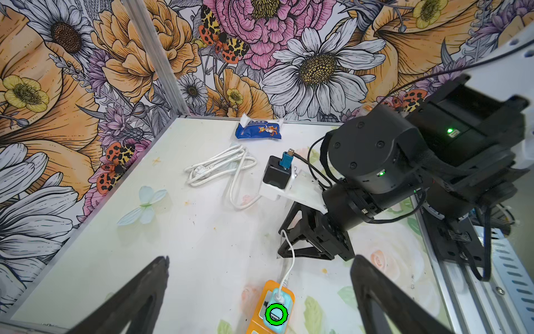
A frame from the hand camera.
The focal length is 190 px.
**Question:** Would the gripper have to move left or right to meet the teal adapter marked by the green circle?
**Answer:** The answer is right.

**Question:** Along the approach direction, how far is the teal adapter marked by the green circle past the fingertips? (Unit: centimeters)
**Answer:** Still 6.5 centimeters.

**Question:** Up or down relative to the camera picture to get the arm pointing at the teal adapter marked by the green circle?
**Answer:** Down, in the image.

